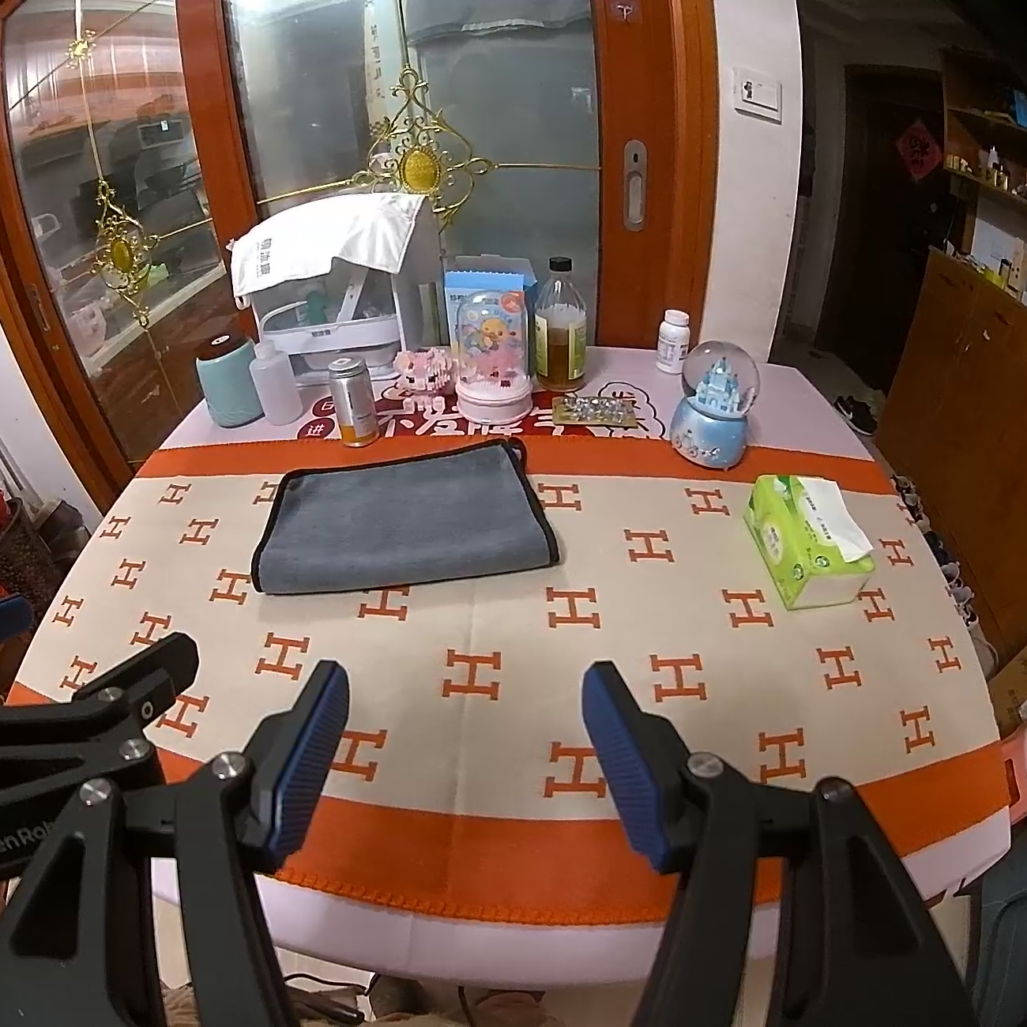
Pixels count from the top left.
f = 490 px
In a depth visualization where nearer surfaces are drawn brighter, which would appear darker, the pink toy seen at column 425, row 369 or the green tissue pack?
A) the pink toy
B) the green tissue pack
A
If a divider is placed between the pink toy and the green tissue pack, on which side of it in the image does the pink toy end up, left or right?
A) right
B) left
B
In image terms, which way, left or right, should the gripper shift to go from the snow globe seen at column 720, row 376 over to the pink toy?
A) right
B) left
B
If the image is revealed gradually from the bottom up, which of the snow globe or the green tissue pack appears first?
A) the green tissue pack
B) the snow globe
A
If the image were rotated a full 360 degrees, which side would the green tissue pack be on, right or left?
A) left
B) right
B
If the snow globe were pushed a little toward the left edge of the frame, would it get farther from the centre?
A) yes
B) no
B
